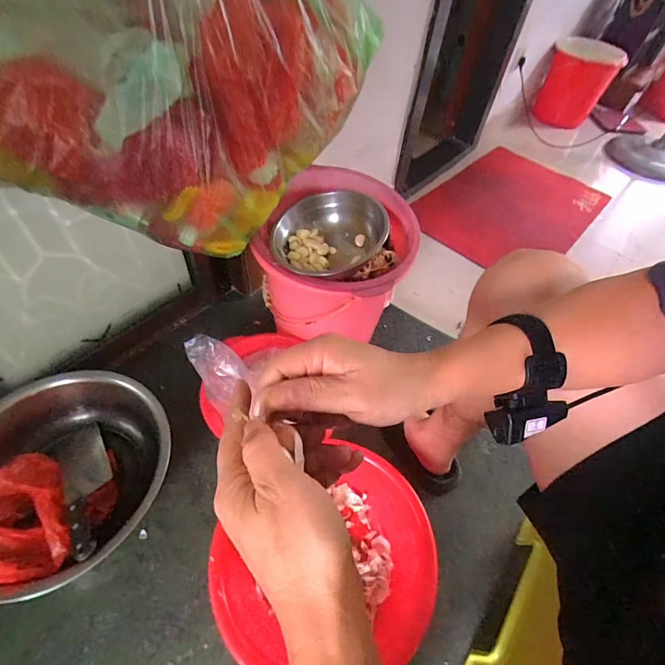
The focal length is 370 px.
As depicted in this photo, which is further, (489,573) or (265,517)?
(489,573)

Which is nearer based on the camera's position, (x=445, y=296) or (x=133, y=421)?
(x=133, y=421)

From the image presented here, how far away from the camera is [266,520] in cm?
19.8

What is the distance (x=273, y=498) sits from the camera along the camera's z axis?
201 millimetres

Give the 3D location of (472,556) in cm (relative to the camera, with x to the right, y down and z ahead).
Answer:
(26.5, 42.4, 70.4)

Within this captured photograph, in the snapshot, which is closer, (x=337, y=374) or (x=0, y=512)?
(x=337, y=374)

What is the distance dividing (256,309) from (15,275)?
1.787 ft

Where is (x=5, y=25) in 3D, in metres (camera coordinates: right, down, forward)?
(-0.342, -0.321, 0.389)

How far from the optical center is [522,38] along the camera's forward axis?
2.080 meters

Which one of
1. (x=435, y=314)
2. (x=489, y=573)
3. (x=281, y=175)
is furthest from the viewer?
(x=435, y=314)

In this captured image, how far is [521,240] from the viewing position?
1.767 m

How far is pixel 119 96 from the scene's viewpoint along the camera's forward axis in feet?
1.372

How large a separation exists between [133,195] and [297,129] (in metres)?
0.251

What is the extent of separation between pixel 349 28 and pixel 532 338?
488mm

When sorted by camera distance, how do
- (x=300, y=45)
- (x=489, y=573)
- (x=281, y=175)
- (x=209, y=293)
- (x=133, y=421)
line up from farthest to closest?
(x=209, y=293)
(x=133, y=421)
(x=489, y=573)
(x=281, y=175)
(x=300, y=45)

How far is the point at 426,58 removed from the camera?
4.378 feet

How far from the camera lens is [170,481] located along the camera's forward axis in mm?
729

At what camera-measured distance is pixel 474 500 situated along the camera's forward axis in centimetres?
76.8

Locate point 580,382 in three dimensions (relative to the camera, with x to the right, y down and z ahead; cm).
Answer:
(22.3, 4.5, 33.5)

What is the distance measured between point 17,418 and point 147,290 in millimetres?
350

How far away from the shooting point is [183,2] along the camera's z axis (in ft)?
1.334

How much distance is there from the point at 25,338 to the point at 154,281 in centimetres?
26.6

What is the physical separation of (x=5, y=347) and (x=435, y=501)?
0.878 m
